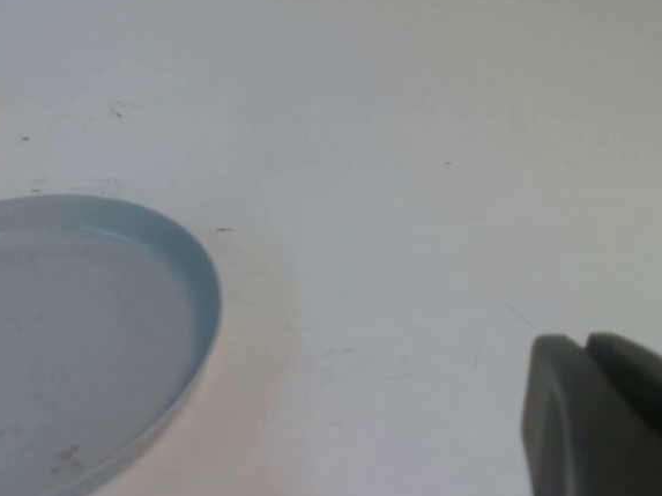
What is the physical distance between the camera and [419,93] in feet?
1.50

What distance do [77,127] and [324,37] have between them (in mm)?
199

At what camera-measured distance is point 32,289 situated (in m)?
0.30

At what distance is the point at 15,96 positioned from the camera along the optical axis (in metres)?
0.43

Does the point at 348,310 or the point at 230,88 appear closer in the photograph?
the point at 348,310

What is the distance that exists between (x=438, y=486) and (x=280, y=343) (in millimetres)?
85

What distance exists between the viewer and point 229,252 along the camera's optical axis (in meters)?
0.33

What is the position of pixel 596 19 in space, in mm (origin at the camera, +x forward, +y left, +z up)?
(557, -208, 179)

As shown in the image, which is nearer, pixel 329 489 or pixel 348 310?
pixel 329 489

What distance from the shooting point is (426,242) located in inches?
13.47

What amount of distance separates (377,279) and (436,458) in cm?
9.4

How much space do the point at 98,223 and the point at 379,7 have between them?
13.04 inches

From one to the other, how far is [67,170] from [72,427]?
171mm

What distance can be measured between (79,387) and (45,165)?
161mm

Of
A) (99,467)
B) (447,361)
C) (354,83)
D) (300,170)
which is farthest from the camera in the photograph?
(354,83)

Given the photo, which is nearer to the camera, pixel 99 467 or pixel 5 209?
pixel 99 467

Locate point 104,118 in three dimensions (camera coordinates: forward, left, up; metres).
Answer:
(0.414, 0.135, 0.077)

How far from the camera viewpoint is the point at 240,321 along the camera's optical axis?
0.29 meters

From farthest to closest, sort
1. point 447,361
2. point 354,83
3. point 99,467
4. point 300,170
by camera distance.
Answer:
1. point 354,83
2. point 300,170
3. point 447,361
4. point 99,467

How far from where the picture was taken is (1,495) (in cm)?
22.8

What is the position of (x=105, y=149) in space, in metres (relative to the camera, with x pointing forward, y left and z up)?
(0.390, 0.127, 0.055)

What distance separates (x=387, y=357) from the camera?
11.20 inches

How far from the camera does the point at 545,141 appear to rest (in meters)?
0.42
